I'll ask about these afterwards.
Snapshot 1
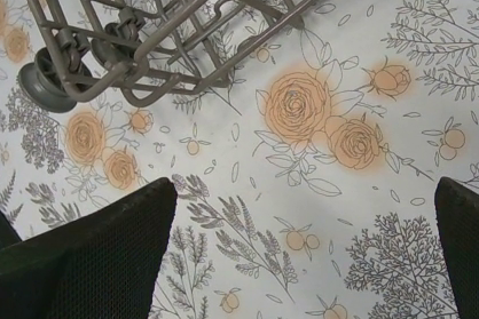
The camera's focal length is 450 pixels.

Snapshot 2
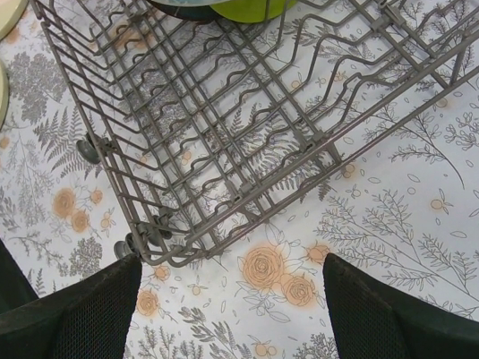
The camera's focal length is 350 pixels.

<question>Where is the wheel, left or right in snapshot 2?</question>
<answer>left</answer>
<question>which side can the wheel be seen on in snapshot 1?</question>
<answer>left</answer>
